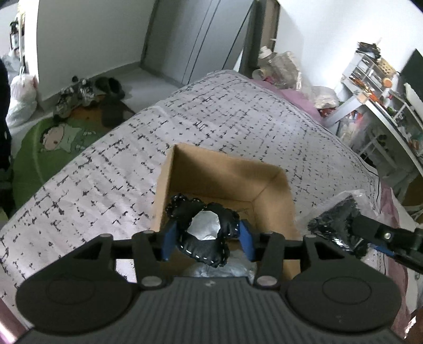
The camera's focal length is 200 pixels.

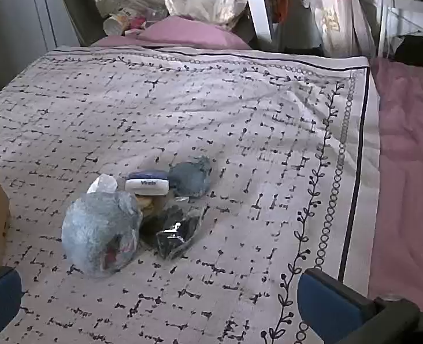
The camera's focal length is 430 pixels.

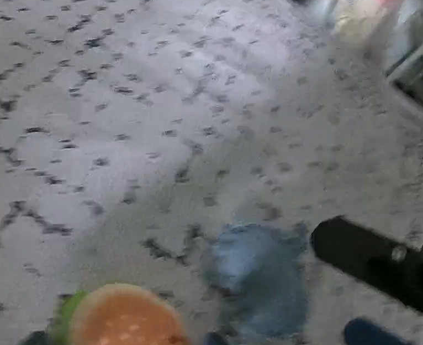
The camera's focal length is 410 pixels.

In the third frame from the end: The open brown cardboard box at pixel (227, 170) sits 25.6 cm from the camera.
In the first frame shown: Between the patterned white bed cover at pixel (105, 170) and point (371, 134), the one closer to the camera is the patterned white bed cover at pixel (105, 170).
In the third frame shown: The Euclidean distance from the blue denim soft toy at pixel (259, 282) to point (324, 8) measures 82.7 cm.
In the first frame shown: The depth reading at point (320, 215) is 14.4 cm.
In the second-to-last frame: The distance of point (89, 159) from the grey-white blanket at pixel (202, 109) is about 20.9 cm.
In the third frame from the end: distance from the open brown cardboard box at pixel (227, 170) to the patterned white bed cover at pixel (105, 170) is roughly 17.8 cm
